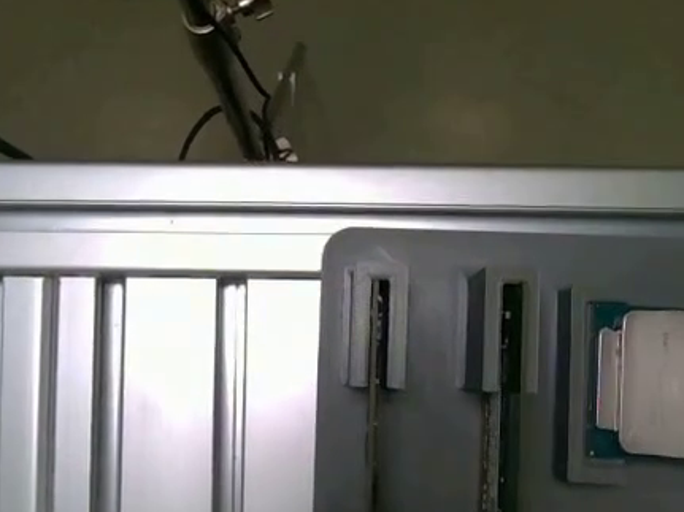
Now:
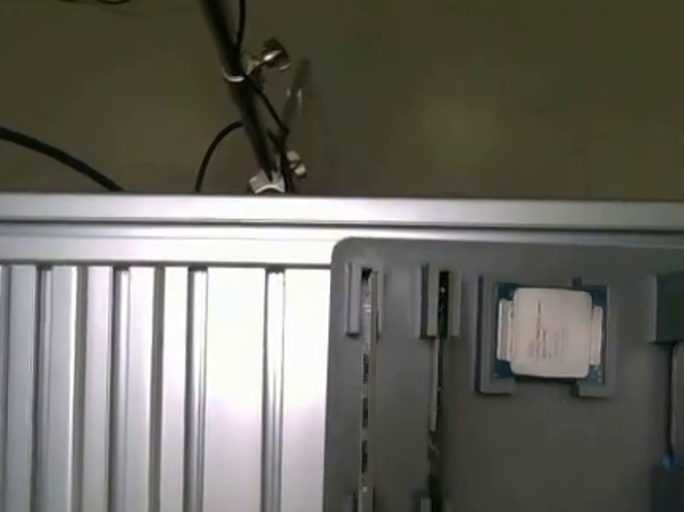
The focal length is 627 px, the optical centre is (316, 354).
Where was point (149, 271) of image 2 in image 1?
[36, 283]
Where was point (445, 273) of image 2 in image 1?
[513, 287]
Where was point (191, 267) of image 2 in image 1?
[101, 277]
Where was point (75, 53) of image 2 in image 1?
[45, 37]
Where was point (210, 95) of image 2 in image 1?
[187, 83]
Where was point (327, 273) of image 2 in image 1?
[316, 286]
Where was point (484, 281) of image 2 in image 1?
[573, 298]
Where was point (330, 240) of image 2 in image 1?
[322, 233]
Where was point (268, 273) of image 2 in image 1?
[223, 286]
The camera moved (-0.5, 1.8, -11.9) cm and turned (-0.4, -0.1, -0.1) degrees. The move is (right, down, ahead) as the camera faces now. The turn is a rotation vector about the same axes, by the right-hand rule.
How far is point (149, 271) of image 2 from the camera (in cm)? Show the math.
Match in image 1: (36, 283)
Lens distortion: small
With the camera's turn undone = (36, 283) rotated by (0.4, 0.1, 0.1) degrees = (37, 278)
Shift in x = 37 − 149 = -112 px
Pixels from centre = 37 − 316 = -279 px
Depth = (focal length × move right − pixels from centre × move ahead) / shift = (627 × (-0.5) − (-279) × (-11.9)) / (-112) = (-313.5 − 3320.1) / (-112) = -3633.6 / (-112) = 32.4 cm
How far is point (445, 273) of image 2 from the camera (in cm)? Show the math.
Match in image 1: (513, 287)
Lens distortion: small
With the camera's turn undone = (513, 287) rotated by (0.4, 0.1, 0.1) degrees = (514, 283)
Shift in x = 514 − 445 = 69 px
Pixels from centre = 514 − 316 = 198 px
Depth = (focal length × move right − pixels from centre × move ahead) / shift = (627 × (-0.5) − 198 × (-11.9)) / 69 = (-313.5 − (-2356.2)) / 69 = 2042.7 / 69 = 29.6 cm
